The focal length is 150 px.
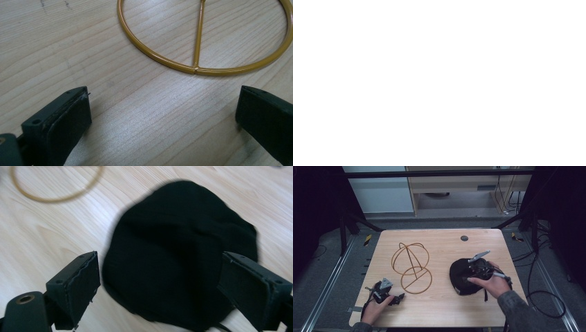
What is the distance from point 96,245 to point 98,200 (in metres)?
0.079

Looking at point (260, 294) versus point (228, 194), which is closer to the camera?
point (260, 294)

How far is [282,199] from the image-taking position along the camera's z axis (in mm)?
256

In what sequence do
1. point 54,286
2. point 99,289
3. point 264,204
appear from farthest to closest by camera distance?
point 264,204 → point 99,289 → point 54,286

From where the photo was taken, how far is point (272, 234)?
23.7 cm

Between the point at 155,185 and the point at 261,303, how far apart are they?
0.237 m

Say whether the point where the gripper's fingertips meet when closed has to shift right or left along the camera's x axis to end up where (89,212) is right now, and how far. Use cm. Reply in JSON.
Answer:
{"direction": "left", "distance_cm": 9.9}

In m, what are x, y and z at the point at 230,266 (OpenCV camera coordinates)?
(0.048, 0.010, 0.084)

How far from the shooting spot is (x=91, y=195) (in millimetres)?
249

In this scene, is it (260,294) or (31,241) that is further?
(31,241)

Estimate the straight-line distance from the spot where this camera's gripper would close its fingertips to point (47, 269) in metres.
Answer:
0.184

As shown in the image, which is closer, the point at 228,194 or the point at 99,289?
the point at 99,289

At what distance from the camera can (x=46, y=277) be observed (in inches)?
8.33

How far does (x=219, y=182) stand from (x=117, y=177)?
7.06 inches

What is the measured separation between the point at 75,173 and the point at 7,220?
0.131m

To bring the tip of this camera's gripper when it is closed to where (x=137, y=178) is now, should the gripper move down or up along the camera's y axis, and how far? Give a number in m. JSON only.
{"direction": "up", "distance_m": 0.132}

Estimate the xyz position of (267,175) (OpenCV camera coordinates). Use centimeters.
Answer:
(22.0, -13.4, 26.9)

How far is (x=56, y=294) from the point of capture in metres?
0.063

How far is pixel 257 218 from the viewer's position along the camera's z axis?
24.4cm

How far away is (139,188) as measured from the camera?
254mm

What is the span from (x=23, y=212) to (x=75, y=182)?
0.311 feet

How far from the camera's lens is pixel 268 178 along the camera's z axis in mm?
267

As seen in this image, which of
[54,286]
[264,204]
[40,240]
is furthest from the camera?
[264,204]

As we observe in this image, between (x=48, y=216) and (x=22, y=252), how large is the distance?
0.065m

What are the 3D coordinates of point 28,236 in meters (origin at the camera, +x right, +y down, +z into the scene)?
(-0.180, -0.020, 0.229)

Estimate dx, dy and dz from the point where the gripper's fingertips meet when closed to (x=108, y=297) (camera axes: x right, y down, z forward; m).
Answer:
(-0.061, 0.057, 0.093)

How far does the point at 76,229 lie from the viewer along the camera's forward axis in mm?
232
